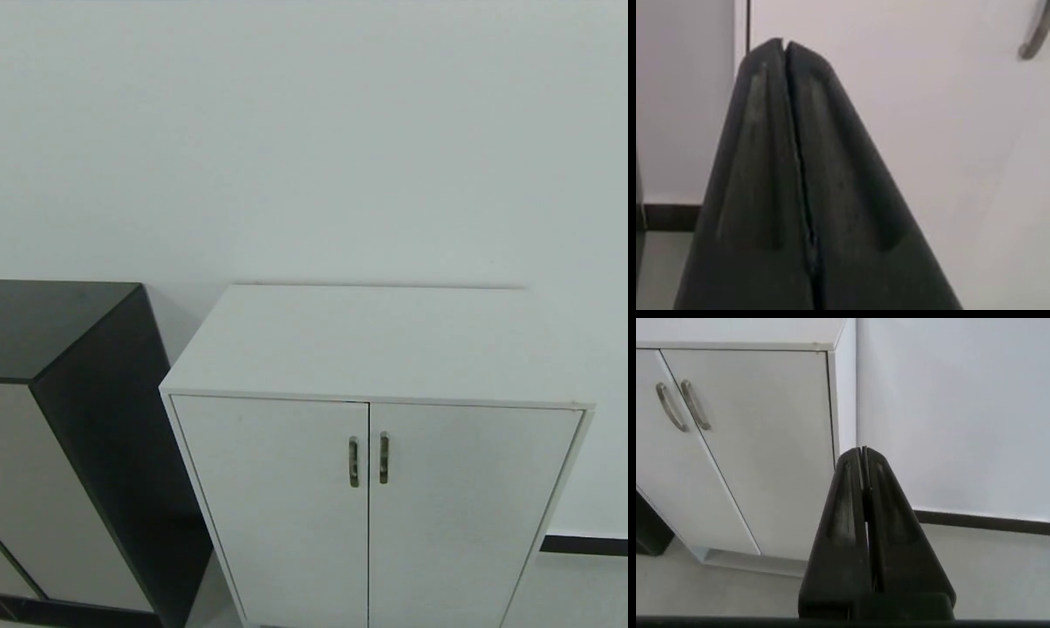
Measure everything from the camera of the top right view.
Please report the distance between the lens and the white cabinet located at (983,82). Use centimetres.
Approx. 51.3 cm.

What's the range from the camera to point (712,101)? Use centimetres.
Approx. 83.1 cm.

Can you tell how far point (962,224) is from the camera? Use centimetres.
Approx. 65.3 cm.

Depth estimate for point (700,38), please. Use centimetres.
Approx. 75.5 cm.

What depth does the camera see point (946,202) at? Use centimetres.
Approx. 62.4 cm.

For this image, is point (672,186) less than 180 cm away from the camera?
Yes.

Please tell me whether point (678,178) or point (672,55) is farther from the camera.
Point (678,178).

